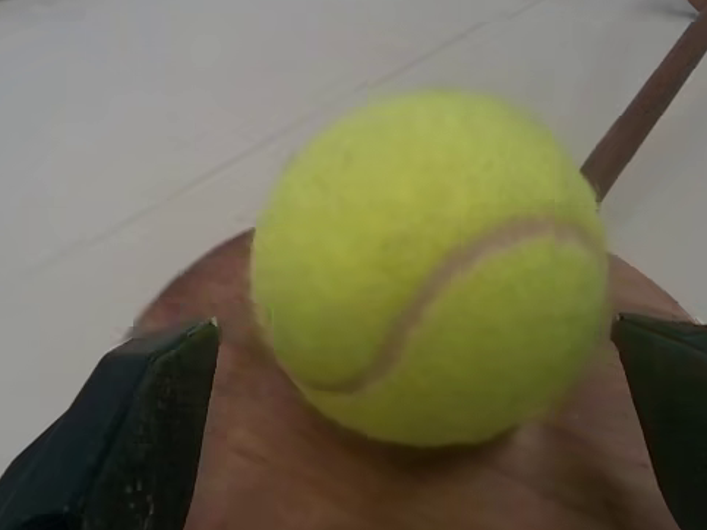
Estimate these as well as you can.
In this image, the depth of point <258, 287> is roughly 10.1 cm.
From where the picture was taken, point <170, 409> is about 7.9 cm away.
Taking depth into account, point <170, 409> and point <485, 136> are 6.2 cm apart.
As for point <24, 283> and point <401, 343>, the farther away is point <24, 283>.
